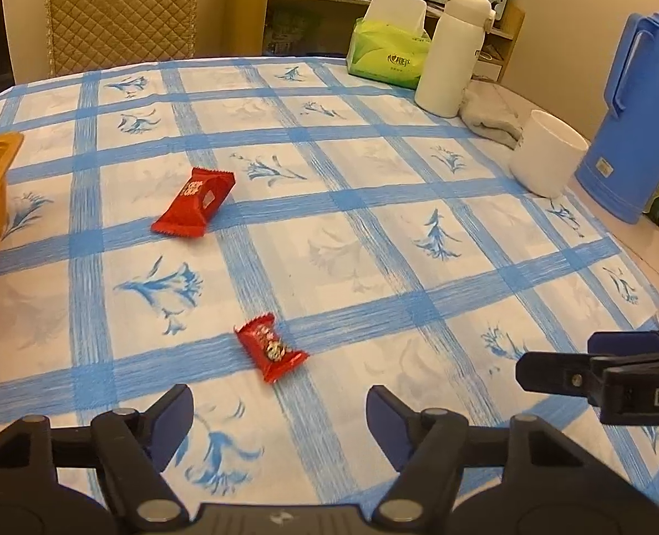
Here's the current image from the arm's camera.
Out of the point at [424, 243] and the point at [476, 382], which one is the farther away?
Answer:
point at [424, 243]
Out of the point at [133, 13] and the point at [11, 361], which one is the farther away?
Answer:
point at [133, 13]
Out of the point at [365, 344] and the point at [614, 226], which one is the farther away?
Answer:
point at [614, 226]
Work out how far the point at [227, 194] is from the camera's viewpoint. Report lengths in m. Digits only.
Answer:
0.316
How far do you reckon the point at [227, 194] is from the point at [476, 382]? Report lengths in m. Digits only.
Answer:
0.232
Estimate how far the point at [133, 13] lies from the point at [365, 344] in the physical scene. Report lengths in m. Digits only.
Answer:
1.115
